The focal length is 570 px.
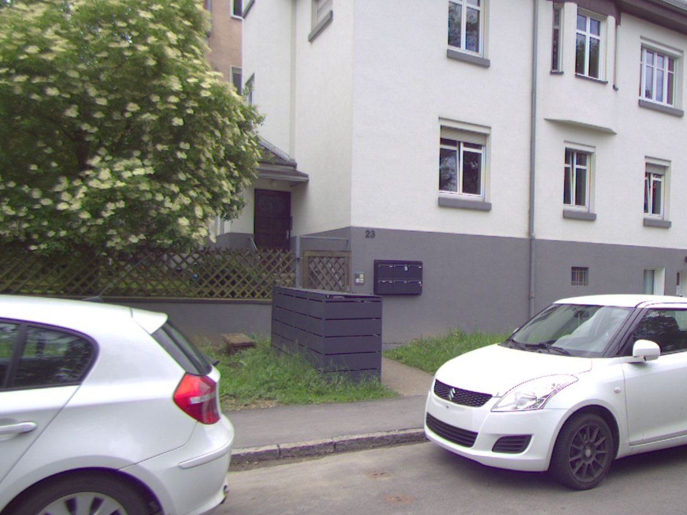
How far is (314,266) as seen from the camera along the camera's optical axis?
1176 centimetres

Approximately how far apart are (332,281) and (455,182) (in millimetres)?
4203

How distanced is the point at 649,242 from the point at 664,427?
13.4 metres

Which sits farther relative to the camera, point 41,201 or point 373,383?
point 41,201

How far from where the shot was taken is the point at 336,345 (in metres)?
7.40

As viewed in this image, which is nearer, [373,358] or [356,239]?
[373,358]

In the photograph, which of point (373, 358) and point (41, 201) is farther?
point (41, 201)

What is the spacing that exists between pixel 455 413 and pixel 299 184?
11.6 metres

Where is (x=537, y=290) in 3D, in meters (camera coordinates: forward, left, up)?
(14.20, -5.05, -0.81)

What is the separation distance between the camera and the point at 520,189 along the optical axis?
14.1m

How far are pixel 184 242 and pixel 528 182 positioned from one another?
28.1 feet

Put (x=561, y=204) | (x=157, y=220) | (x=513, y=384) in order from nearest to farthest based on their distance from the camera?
(x=513, y=384) → (x=157, y=220) → (x=561, y=204)

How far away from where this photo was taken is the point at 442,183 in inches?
711

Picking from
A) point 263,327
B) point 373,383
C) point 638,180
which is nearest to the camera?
point 373,383

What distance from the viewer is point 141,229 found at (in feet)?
32.3

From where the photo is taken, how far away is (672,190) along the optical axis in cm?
1633

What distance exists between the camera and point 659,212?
16.5m

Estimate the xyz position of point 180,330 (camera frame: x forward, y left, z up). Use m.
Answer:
(10.86, 2.92, -1.29)

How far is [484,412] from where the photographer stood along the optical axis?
4.29m

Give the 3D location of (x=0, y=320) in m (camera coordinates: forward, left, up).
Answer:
(9.86, 5.35, -0.98)

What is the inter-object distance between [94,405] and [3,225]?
25.8ft

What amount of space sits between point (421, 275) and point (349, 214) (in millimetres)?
2150

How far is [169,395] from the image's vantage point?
10.4 feet
